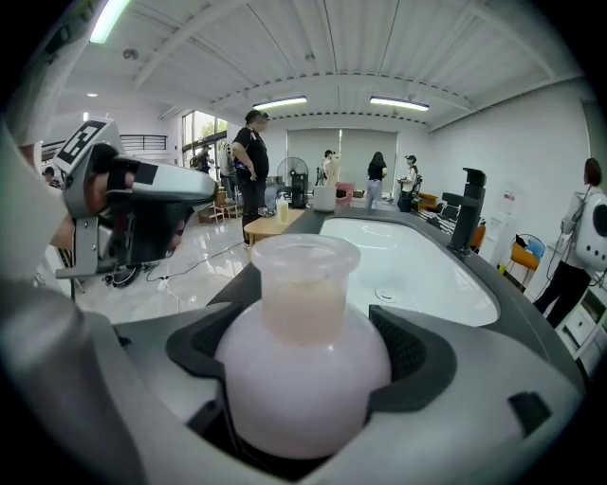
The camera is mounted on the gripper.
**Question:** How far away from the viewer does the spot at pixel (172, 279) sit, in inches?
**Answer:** The spot at pixel (172, 279) is at a depth of 46.1 in.

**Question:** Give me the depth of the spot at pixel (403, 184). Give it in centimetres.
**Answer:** The z-distance from the camera to the spot at pixel (403, 184) is 283.8 cm.

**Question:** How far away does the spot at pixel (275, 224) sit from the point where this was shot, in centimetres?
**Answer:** The spot at pixel (275, 224) is at a depth of 136.9 cm.

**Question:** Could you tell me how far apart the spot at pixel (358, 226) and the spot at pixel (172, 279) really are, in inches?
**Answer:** The actual distance between the spot at pixel (358, 226) and the spot at pixel (172, 279) is close to 70.4 in.

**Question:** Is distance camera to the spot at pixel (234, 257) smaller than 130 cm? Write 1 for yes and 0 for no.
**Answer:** 0

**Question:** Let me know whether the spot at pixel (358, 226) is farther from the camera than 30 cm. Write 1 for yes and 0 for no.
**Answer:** 1

